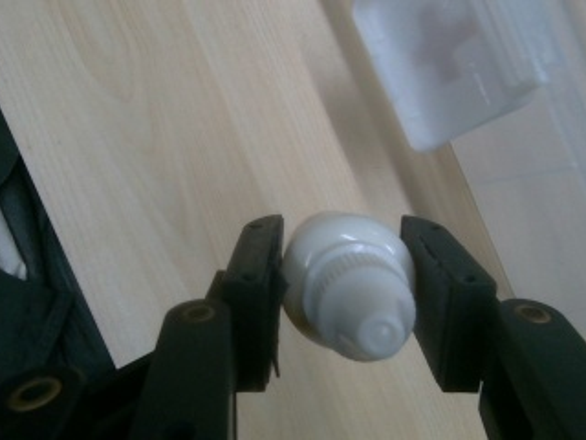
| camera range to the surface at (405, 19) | 15 cm |
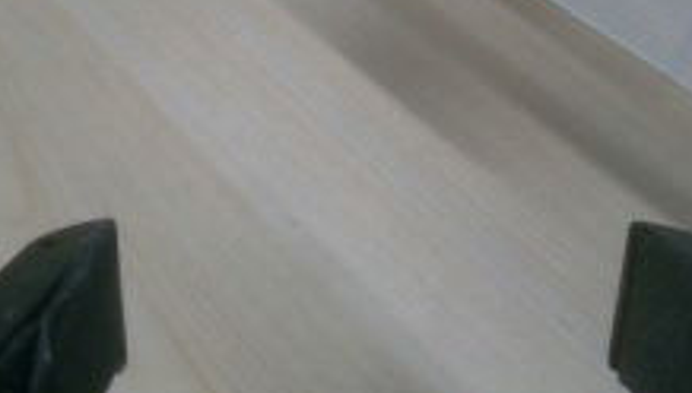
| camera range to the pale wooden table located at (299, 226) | 17 cm |
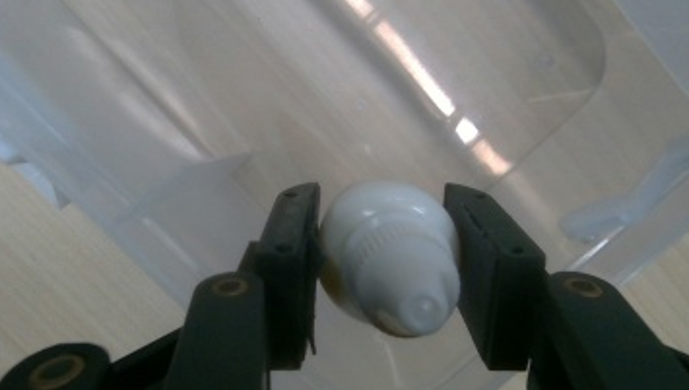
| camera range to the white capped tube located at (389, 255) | 8 cm |
